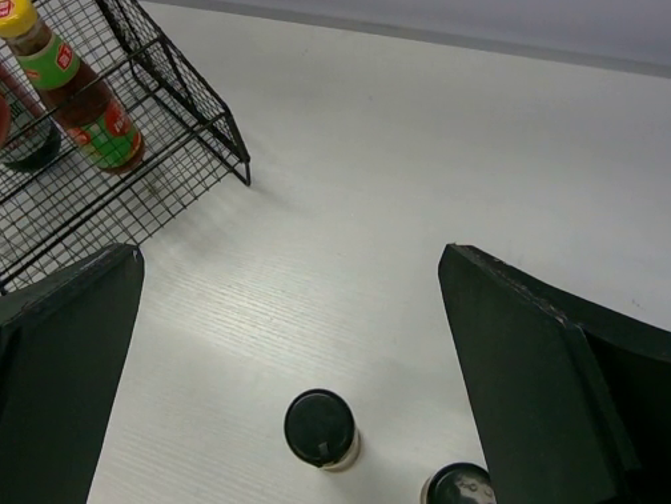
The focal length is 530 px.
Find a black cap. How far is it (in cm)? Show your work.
Pixel: (317, 420)
Edge pixels: (285, 428), (354, 428)
Apparent span = 354 − 285 = 69 px
Actual span ≈ 3.9 cm
Depth = focal length × actual span ÷ apparent span = 530 × 3.9 ÷ 69 = 30.0 cm
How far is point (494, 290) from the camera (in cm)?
11.0
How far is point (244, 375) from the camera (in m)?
0.42
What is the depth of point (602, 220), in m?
0.44
